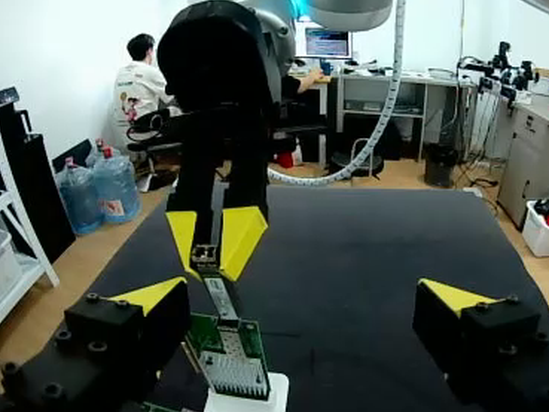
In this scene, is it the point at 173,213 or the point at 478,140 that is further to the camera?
the point at 478,140

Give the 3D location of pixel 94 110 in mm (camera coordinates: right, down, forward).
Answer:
(-1547, -752, 2255)

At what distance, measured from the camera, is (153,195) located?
2.254m

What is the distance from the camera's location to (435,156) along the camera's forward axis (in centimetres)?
211.5

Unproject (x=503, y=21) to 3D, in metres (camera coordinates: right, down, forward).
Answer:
(2.144, -1.682, 1.966)

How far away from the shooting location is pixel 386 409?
0.257 m

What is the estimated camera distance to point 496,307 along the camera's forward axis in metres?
0.071

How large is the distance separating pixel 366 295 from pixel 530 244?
1660mm

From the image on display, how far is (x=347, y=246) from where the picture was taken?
492mm

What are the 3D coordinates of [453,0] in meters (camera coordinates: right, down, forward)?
(1.609, -1.835, 2.046)

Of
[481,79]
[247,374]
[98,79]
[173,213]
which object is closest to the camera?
[173,213]

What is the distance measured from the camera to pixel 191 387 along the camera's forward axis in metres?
0.297

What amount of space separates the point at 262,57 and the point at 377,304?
0.335 metres

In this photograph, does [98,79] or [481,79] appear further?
[98,79]

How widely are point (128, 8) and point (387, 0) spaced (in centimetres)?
302.2

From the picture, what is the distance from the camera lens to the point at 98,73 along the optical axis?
2.202 m

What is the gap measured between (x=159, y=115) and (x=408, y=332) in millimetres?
2093

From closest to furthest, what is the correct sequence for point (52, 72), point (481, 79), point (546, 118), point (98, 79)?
1. point (546, 118)
2. point (52, 72)
3. point (481, 79)
4. point (98, 79)

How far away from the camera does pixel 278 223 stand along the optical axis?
559 mm

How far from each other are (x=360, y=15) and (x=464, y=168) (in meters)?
2.566

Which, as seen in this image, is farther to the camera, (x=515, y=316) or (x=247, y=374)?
(x=247, y=374)

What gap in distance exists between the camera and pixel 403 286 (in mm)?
403

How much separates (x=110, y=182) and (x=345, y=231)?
67.65 inches
